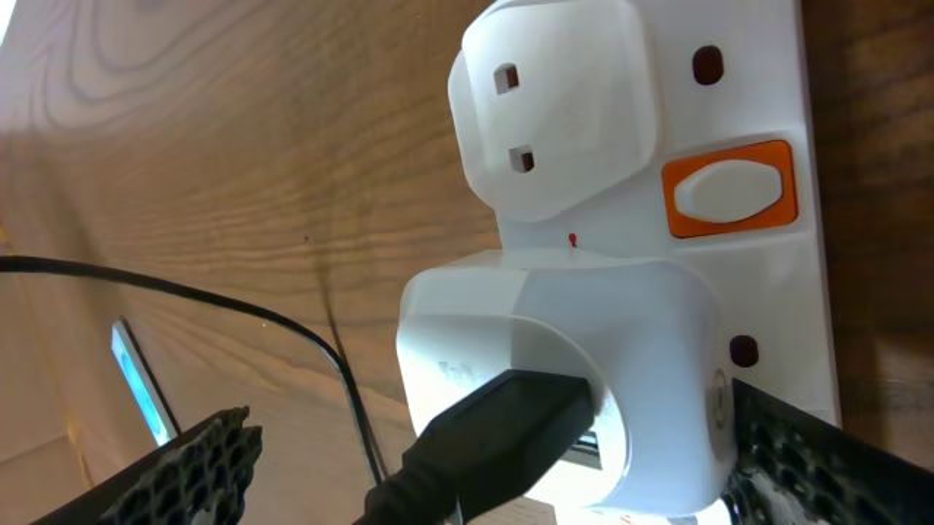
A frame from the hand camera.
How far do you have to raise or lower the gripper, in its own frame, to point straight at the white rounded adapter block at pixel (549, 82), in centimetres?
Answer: Up: 6.4 centimetres
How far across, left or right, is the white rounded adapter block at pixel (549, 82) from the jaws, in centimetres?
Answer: Right: 1.8 centimetres
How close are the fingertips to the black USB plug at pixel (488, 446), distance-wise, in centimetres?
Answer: 3.7 centimetres
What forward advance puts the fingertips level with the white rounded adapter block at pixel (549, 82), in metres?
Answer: 0.036 metres
